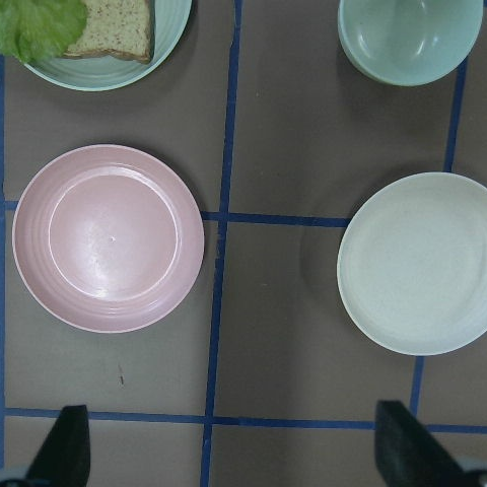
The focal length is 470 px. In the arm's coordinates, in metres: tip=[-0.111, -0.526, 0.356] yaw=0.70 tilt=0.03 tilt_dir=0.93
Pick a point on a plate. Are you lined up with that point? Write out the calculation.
Plate: pixel (425, 269)
Going straight down, the gripper lands at: (195, 263)
Error right in the picture ≈ 0.257 m
Error up in the picture ≈ -0.014 m
Picture right, in the arm's axes = (cos(yaw), sin(yaw)) = (cos(0.70), sin(0.70)) = (0.765, 0.644)
Picture up, in the arm's axes = (-sin(yaw), cos(yaw)) = (-0.644, 0.765)
Move = error right × picture right + error up × picture up = 0.257 × (0.765, 0.644) + (-0.014) × (-0.644, 0.765) = (0.206, 0.155) m
Target = tip + move = (-0.111, -0.526) + (0.206, 0.155) = (0.095, -0.371) m
Distance to move = √(0.206² + 0.155²) = 0.258 m
Lined up (within 0.02 m)? 0.258 ≥ 0.02, so no
